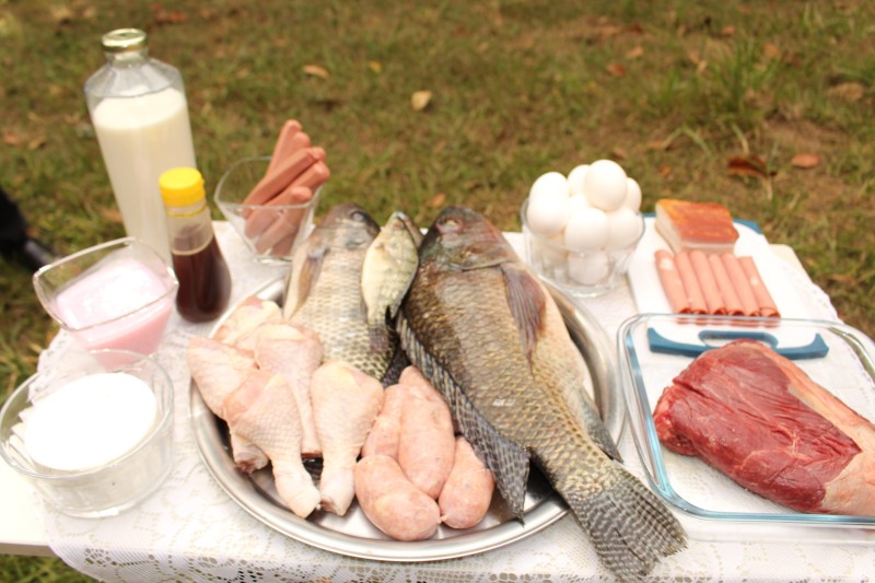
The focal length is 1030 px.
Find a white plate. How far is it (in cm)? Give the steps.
Pixel: (743, 247)
Edge pixels: (629, 267), (791, 284)
Span in pixels = sqrt((791 - 629)**2 + (284 - 267)**2) = 163 px
Physical span ~ 17.4 cm
Depth = focal length * physical span / span in pixels = 1030 * 17.4 / 163 = 110.0 cm
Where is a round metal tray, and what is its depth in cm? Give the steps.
Pixel: (354, 519)
Edge pixels: (233, 499), (620, 433)
Span in pixels = sqrt((620 - 233)**2 + (499 - 433)**2) = 393 px
Physical span ~ 31.7 cm
Depth = focal length * physical span / span in pixels = 1030 * 31.7 / 393 = 83.1 cm
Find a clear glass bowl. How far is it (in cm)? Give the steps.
Pixel: (111, 295)
Edge pixels: (34, 287), (173, 303)
Span in pixels = sqrt((173 - 34)**2 + (303 - 287)**2) = 140 px
Physical span ~ 13.0 cm
Depth = focal length * physical span / span in pixels = 1030 * 13.0 / 140 = 95.6 cm
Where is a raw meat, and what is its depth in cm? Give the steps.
Pixel: (342, 427)
Edge pixels: (336, 513), (347, 363)
Span in pixels = sqrt((347 - 336)**2 + (513 - 363)**2) = 150 px
Physical span ~ 12.5 cm
Depth = focal length * physical span / span in pixels = 1030 * 12.5 / 150 = 85.8 cm
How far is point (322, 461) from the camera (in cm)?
86.8
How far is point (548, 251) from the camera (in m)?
1.07
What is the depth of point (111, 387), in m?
0.88
